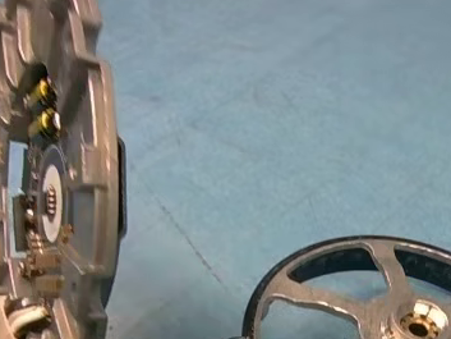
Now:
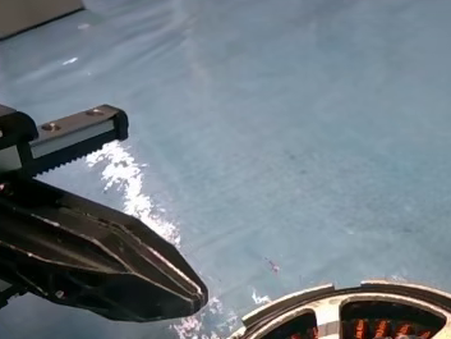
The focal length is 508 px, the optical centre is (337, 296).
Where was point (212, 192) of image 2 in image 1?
out of view
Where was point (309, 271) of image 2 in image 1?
out of view
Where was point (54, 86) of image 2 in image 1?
out of view
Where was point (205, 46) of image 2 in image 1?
out of view
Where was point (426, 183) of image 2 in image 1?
hidden
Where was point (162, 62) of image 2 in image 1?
out of view
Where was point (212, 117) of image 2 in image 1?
out of view
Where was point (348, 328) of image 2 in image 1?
out of view
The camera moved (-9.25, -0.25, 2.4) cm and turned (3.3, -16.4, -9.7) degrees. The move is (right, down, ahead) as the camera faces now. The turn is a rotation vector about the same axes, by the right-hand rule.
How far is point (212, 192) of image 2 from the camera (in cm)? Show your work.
Match in image 1: out of view, so can't triangulate
Depth by eye ≈ 26.1 cm
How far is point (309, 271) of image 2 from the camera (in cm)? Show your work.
Match in image 1: out of view, so can't triangulate
Depth by eye ≈ 20.3 cm
